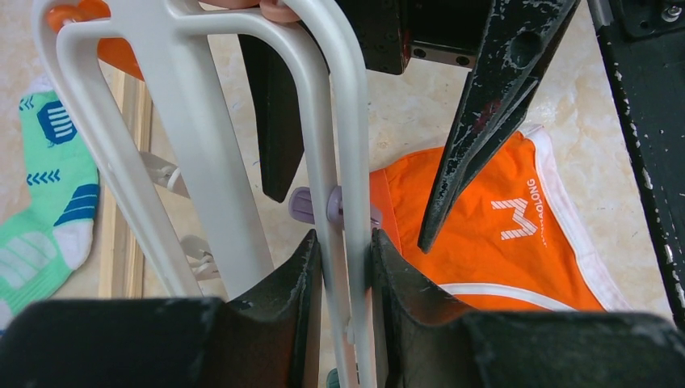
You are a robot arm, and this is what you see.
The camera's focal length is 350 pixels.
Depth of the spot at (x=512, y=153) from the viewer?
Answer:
0.294 meters
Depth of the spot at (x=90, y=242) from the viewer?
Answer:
0.361 meters
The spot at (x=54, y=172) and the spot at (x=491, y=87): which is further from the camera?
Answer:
the spot at (x=54, y=172)
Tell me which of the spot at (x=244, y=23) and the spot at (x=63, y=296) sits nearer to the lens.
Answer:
the spot at (x=244, y=23)
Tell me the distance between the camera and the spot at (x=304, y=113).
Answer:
0.109 meters
